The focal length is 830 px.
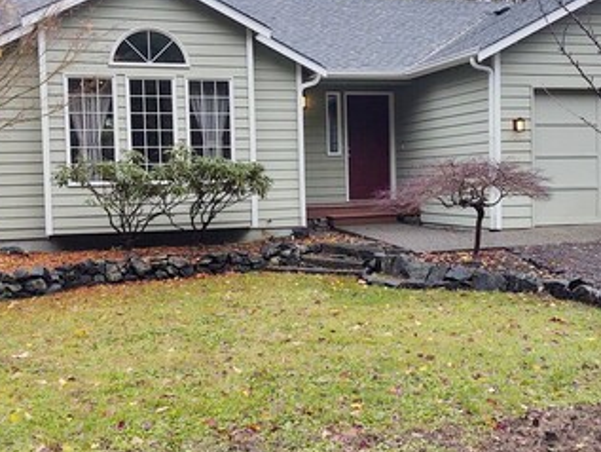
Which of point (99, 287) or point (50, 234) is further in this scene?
point (50, 234)

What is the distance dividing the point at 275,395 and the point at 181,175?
6.40 meters

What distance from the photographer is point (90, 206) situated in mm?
11620

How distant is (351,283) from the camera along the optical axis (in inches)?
366

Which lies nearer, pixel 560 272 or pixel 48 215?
pixel 560 272

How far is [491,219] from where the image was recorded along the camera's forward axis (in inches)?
486

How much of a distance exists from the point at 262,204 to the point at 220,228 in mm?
764

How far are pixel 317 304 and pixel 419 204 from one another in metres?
2.60

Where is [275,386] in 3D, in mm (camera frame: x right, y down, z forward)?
(-149, 1007, 5241)

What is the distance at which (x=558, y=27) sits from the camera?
1223 centimetres

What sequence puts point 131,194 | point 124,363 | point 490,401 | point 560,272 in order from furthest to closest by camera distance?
point 131,194, point 560,272, point 124,363, point 490,401

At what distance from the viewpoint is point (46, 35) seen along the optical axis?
11.3m

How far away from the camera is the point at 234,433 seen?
447cm

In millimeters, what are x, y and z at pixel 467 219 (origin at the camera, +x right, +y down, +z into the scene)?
(2678, -106, 13084)

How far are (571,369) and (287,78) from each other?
8145mm

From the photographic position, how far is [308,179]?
48.8ft

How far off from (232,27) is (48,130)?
2936 mm

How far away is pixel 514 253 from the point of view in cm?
1042

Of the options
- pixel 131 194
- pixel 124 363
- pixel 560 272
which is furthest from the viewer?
pixel 131 194

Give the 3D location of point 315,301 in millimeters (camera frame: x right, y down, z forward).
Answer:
(160, 748, 8287)

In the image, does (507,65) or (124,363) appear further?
(507,65)

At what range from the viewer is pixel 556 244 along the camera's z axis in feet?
36.2

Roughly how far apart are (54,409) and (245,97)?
7.80 m
